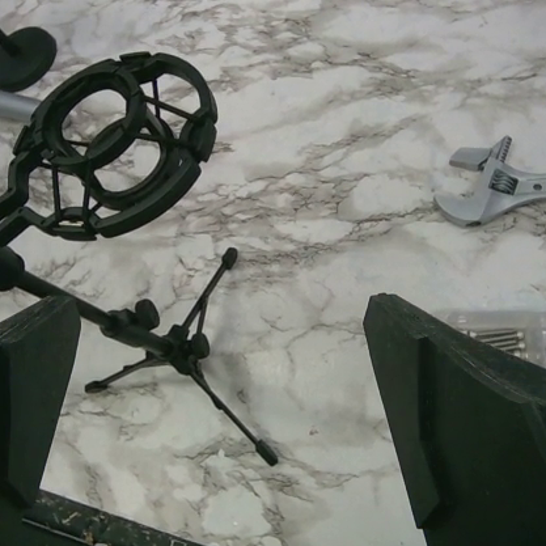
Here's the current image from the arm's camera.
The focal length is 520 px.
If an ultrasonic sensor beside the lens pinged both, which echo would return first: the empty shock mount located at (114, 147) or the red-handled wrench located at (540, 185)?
the empty shock mount

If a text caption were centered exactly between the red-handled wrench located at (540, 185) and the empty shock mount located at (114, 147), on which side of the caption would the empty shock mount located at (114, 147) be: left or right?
left

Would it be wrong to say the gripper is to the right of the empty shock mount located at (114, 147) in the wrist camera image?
no

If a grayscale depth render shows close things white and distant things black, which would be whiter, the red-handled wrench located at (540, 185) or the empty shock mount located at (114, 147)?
the empty shock mount

